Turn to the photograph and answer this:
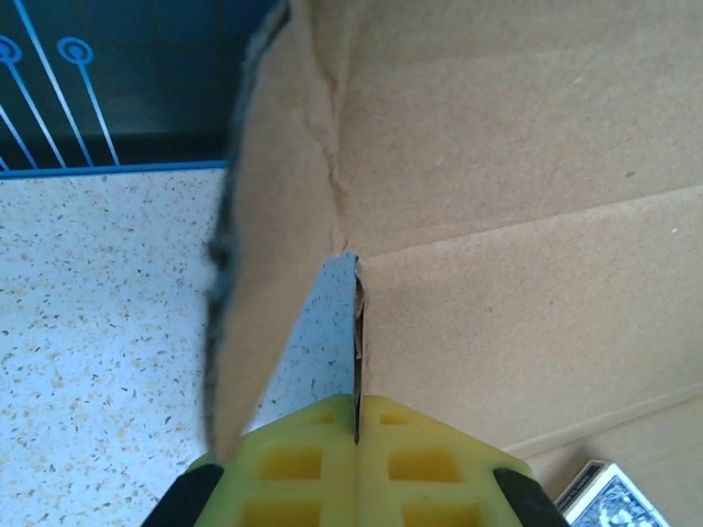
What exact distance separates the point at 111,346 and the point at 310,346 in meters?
0.121

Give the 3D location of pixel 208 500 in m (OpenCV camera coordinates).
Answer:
(-0.019, 0.031, 0.055)

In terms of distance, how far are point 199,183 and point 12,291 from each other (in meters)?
0.137

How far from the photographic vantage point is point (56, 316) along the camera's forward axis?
0.847ft

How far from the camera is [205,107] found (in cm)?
30.9

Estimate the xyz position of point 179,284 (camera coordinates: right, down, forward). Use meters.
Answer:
(-0.114, 0.015, 0.284)

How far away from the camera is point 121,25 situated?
9.70 inches

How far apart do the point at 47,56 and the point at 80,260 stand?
0.124 meters

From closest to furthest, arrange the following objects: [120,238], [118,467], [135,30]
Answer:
[118,467] < [135,30] < [120,238]

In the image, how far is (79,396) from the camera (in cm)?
24.0

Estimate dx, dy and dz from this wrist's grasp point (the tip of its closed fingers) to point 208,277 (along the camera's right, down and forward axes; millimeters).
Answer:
(-99, -24, 198)

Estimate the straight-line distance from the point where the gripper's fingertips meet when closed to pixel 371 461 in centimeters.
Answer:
2.9

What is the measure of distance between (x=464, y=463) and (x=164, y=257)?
27.1cm

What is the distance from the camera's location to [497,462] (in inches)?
2.50

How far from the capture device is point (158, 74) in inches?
10.93

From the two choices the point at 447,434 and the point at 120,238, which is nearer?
the point at 447,434

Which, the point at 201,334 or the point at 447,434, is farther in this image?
the point at 201,334

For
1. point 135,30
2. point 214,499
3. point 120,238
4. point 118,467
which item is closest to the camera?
point 214,499

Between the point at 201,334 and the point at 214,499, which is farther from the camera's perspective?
the point at 201,334

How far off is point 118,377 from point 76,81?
187 mm

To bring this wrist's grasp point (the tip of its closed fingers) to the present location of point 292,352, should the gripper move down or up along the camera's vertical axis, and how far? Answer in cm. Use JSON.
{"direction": "down", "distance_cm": 2.4}

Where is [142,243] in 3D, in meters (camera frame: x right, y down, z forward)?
(-0.144, -0.014, 0.293)

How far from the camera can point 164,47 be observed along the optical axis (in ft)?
0.865

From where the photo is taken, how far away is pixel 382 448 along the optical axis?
0.224 ft

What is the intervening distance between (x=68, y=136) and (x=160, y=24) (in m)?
0.113

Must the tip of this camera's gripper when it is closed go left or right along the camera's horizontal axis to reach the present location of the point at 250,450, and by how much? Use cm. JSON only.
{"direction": "left", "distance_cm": 1.7}

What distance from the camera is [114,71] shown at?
0.882 ft
